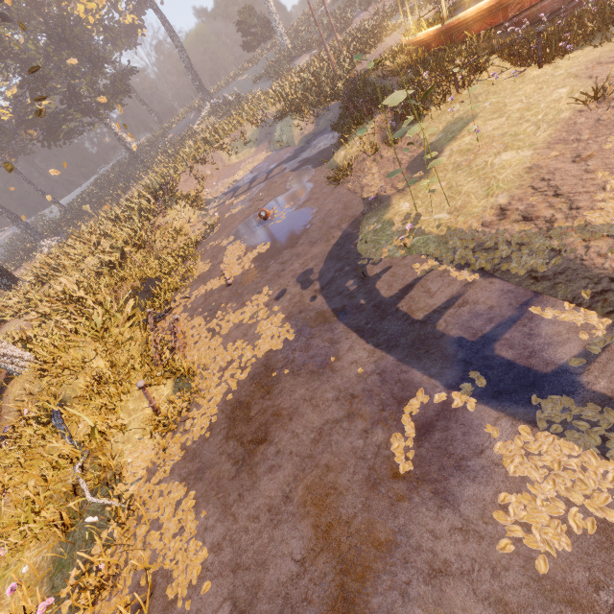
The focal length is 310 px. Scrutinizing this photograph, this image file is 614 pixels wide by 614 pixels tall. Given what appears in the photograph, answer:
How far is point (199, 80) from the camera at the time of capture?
143 feet

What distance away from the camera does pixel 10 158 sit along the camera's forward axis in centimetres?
4206

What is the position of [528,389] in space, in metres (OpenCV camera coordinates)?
(2.68, 0.99, 3.72)

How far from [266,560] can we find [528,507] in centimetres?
307

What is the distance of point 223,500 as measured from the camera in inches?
187

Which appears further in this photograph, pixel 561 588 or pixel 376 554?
pixel 376 554

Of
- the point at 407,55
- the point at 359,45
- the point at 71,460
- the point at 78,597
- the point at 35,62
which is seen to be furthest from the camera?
the point at 35,62

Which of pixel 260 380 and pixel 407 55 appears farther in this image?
pixel 407 55

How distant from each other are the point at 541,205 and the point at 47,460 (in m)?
10.2

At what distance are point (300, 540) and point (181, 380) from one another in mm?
4711

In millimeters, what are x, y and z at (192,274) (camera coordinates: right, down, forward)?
(-4583, -1285, 12273)

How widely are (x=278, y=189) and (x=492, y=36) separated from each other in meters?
9.44

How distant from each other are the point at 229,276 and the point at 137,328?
3.48 meters

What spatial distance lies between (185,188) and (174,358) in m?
17.6

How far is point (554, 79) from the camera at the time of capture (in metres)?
7.48

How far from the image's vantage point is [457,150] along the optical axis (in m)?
7.70

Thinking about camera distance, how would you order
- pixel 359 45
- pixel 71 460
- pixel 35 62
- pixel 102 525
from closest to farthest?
1. pixel 102 525
2. pixel 71 460
3. pixel 359 45
4. pixel 35 62

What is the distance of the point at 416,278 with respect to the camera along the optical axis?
5918mm

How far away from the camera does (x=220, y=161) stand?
23562 millimetres

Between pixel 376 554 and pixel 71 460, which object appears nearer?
pixel 376 554

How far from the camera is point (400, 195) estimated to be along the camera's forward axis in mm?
8117

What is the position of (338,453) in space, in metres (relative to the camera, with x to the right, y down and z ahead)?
(0.44, 2.07, 4.34)

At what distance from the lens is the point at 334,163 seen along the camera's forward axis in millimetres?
12602
